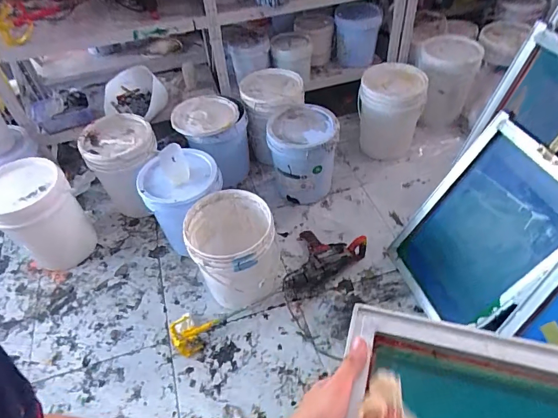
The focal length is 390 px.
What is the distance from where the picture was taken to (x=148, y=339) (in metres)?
1.509

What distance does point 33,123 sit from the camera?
2.056 metres

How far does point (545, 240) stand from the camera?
109.9 cm

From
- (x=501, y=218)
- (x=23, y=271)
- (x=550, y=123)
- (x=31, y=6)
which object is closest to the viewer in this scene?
(x=550, y=123)

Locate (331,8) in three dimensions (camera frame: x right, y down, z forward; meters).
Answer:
(0.243, -0.924, 1.833)

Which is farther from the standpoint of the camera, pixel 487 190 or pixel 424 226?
pixel 424 226

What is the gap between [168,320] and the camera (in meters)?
1.568

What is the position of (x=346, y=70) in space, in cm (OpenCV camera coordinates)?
(36.8, -74.5, 214.2)

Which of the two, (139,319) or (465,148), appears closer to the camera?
(465,148)

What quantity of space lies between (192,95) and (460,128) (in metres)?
1.444

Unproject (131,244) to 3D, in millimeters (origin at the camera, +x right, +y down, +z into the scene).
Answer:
(-699, 171, 1881)

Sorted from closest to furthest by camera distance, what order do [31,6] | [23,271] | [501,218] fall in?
[501,218] < [23,271] < [31,6]

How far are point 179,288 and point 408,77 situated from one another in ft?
4.515

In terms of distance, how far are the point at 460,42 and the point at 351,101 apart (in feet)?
2.021

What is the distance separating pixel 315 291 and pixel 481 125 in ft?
2.790

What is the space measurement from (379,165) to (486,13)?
1.023 meters

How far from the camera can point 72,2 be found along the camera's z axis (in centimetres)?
220.4

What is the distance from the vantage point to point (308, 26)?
1957mm

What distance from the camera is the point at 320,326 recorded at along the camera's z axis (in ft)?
4.915

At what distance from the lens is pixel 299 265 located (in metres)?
1.686

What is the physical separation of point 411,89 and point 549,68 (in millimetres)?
730

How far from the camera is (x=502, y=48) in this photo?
1.784 metres

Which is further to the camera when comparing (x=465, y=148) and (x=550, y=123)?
(x=465, y=148)
